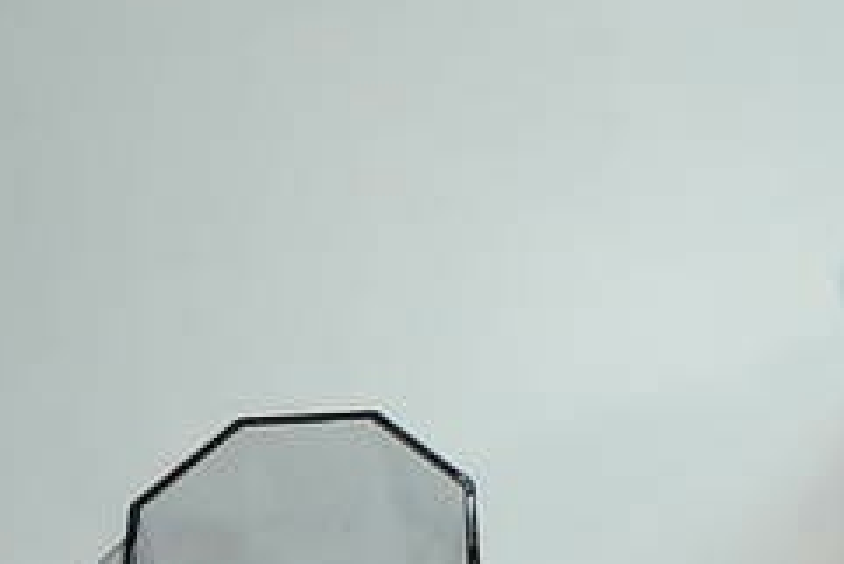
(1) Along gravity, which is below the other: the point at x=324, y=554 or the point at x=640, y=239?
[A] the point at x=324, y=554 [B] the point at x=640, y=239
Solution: [B]
